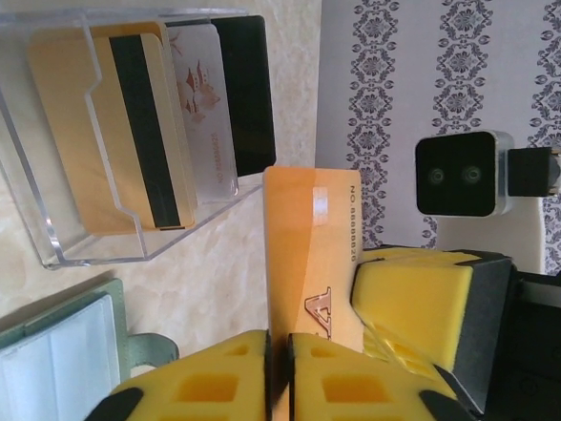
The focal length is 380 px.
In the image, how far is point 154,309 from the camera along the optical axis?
9.80 inches

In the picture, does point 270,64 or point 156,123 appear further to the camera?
point 270,64

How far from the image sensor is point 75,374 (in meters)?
0.180

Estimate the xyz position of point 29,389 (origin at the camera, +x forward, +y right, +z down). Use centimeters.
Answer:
(15.9, -10.9, 7.7)

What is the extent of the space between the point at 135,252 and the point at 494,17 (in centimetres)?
59.3

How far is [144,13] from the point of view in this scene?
0.219 meters

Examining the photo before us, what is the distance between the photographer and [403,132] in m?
0.605

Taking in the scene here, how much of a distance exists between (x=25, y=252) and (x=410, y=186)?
55.6 cm

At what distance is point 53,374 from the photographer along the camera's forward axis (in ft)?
0.557

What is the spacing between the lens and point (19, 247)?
0.159 metres

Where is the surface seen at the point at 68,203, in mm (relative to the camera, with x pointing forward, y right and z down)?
(181, -103, -3)

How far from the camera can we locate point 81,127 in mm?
161

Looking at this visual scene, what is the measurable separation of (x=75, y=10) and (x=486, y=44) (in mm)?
568

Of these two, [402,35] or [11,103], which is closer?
[11,103]

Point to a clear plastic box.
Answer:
(93, 248)

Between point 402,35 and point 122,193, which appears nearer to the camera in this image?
point 122,193

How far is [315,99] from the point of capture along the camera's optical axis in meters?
0.569

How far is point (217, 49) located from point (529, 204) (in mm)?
165
